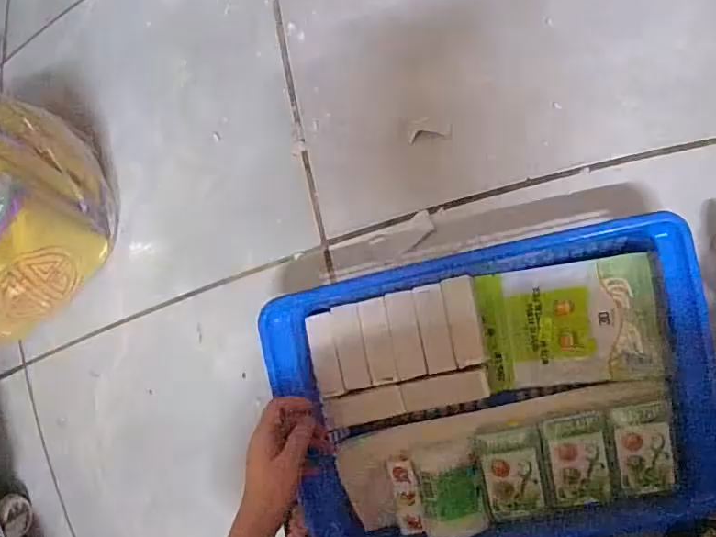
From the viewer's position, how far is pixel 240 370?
604 millimetres

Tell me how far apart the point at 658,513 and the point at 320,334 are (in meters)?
0.347

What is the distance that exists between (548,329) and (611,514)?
176 millimetres

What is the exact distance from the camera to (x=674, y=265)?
15.44 inches

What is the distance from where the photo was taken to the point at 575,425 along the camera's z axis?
438 mm

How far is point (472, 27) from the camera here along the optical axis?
539 millimetres

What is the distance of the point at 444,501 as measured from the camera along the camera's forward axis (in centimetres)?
46.4

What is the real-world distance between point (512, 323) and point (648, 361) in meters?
0.125

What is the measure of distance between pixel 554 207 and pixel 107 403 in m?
0.577

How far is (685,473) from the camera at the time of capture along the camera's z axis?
1.286ft

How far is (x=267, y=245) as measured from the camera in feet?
1.964

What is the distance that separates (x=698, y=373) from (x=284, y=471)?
13.53 inches

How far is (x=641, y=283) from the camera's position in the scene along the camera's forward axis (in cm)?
41.7

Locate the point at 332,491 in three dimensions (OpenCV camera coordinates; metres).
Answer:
(-0.029, 0.206, 0.498)

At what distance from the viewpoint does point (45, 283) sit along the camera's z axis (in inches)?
23.36

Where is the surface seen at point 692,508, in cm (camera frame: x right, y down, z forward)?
(28.3, 20.3, 38.7)

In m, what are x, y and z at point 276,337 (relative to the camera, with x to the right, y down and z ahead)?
(-0.074, 0.060, 0.500)
